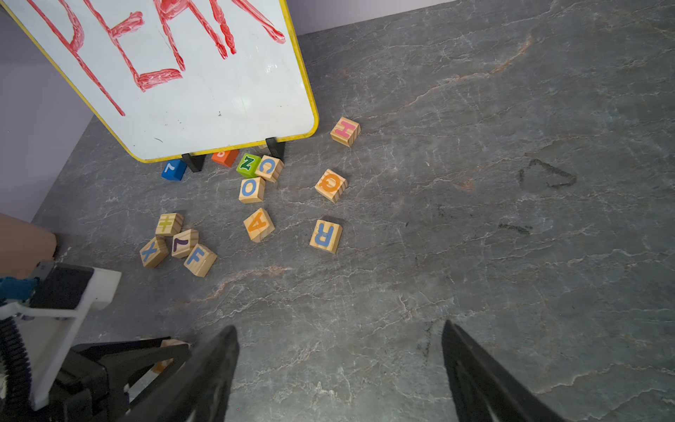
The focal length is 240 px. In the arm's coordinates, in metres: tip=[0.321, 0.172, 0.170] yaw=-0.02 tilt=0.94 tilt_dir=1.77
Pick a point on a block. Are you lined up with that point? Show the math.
Block: at (259, 224)
Going straight down, the gripper lands at: (385, 332)
Error right in the picture ≈ -0.148 m
Error up in the picture ≈ 0.113 m
Picture right, in the arm's axes = (cos(yaw), sin(yaw)) = (cos(-0.02), sin(-0.02)) = (1.000, -0.020)
Picture up, in the arm's axes = (-sin(yaw), cos(yaw)) = (0.020, 1.000)
Move = error right × picture right + error up × picture up = -0.148 × (1.000, -0.020) + 0.113 × (0.020, 1.000) = (-0.146, 0.116) m
Target = tip + move = (0.321, 0.172) + (-0.146, 0.116) = (0.175, 0.288) m
Length of the move = √((-0.146)² + 0.116²) = 0.186 m
Lined up (within 0.02 m)? 0.186 ≥ 0.02, so no
